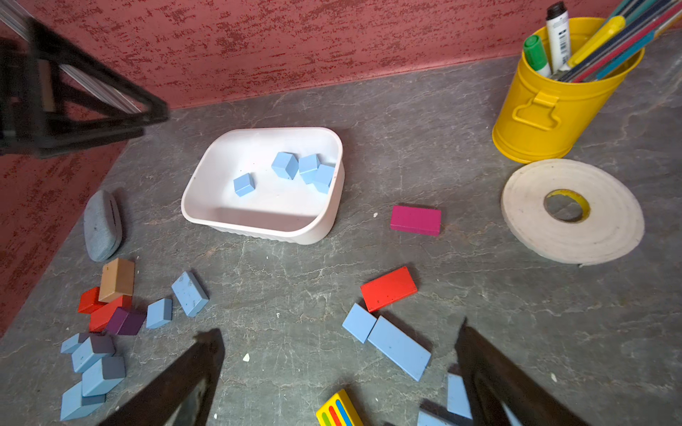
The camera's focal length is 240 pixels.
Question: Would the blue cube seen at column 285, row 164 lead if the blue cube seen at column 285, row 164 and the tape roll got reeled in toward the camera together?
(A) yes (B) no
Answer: (B)

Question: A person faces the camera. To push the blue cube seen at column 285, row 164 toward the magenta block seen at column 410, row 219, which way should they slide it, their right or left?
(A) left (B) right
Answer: (A)

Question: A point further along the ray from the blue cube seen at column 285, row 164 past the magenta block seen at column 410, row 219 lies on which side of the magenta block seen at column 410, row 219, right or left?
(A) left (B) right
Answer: (B)

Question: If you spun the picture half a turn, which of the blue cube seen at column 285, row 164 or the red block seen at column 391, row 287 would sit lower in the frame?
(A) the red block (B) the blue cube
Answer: (B)

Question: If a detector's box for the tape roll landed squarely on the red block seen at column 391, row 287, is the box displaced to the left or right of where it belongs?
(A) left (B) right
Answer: (A)

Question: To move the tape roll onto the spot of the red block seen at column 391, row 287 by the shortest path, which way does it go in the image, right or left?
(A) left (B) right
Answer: (A)

